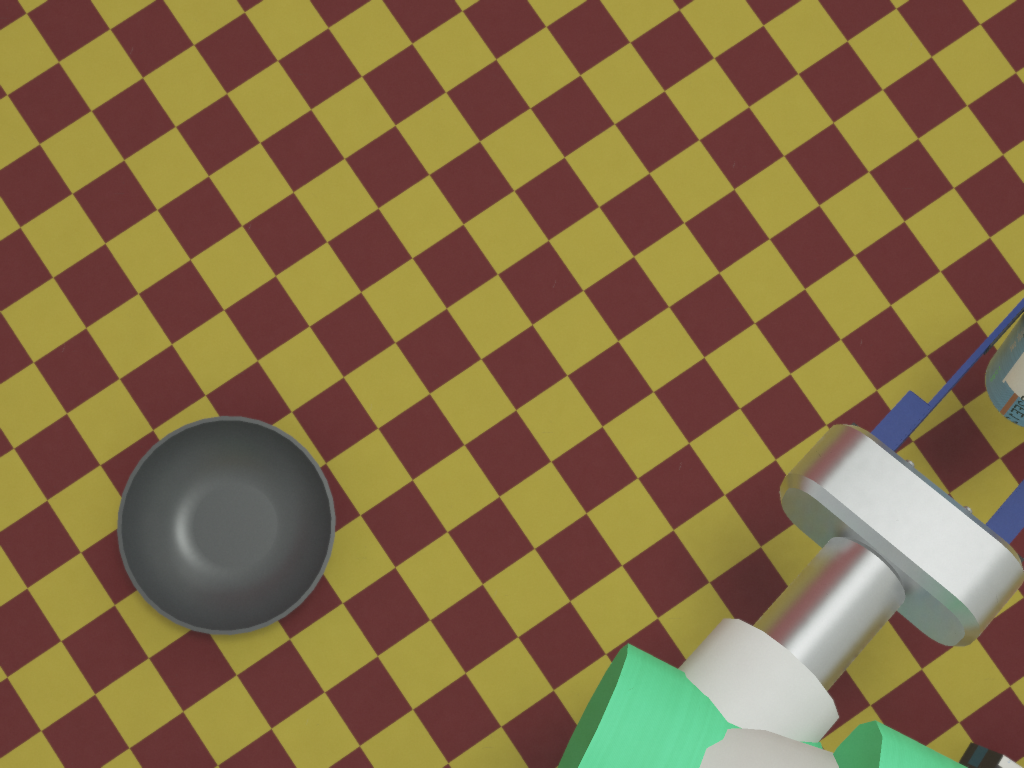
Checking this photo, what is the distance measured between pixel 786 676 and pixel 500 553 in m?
0.470

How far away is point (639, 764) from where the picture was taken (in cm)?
63.7

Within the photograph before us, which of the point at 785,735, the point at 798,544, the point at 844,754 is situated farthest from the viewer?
the point at 798,544

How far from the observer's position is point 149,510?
3.617 ft

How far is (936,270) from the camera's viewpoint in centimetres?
114.4

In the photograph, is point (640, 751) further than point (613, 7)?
No

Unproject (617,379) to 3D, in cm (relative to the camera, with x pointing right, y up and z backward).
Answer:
(7.9, 0.3, -113.3)

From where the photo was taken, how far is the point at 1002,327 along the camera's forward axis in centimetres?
76.9

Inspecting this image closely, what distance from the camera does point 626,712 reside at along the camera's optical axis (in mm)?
643

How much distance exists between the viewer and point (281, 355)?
1133 mm

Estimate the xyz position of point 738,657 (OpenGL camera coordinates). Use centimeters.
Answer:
(10.1, -12.1, -67.2)

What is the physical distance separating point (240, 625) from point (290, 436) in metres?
0.139

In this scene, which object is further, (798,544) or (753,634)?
(798,544)

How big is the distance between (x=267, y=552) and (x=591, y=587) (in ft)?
0.787

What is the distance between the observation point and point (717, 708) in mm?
660

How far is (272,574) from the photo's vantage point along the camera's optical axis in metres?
1.108

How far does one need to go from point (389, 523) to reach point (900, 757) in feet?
1.963

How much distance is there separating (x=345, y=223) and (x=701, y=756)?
612 mm

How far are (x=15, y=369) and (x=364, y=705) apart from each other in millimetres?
361

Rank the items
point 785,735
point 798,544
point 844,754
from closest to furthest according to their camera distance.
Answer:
point 844,754
point 785,735
point 798,544

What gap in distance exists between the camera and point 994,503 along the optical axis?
112.4 cm

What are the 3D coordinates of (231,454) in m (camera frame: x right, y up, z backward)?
(-0.207, -0.052, -1.115)
